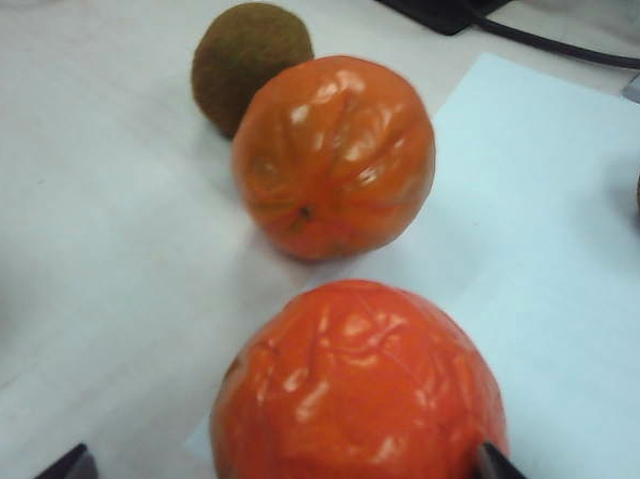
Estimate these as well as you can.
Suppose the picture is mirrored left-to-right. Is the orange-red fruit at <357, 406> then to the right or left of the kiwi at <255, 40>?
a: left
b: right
a
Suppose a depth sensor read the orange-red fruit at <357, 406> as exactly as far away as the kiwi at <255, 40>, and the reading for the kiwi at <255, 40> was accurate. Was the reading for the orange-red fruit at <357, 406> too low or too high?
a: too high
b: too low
a
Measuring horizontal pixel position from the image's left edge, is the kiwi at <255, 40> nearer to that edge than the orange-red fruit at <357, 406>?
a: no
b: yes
b
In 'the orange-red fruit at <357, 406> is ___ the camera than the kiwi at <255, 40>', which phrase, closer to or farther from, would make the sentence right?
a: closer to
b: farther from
a
